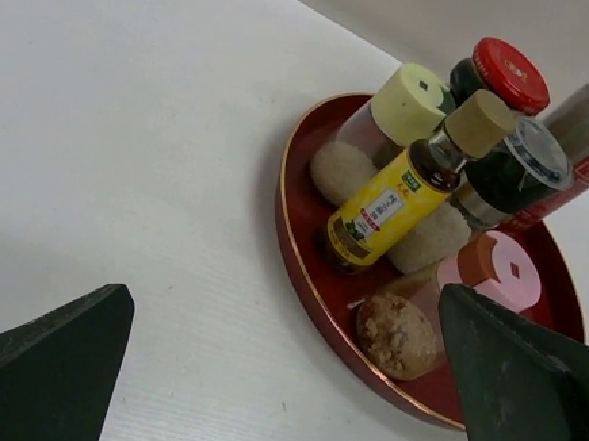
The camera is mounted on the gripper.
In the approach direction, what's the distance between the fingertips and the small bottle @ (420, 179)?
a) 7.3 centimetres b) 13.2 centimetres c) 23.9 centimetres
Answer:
b) 13.2 centimetres
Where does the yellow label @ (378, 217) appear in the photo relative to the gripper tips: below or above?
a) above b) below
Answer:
a) above
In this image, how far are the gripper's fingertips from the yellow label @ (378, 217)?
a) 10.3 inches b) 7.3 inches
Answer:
b) 7.3 inches
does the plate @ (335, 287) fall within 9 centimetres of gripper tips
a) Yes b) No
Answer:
b) No
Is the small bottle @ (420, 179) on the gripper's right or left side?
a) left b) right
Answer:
b) right
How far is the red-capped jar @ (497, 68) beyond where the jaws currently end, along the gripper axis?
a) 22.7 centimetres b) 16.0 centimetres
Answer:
a) 22.7 centimetres
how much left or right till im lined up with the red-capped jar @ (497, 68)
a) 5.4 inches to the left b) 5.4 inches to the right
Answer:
b) 5.4 inches to the right
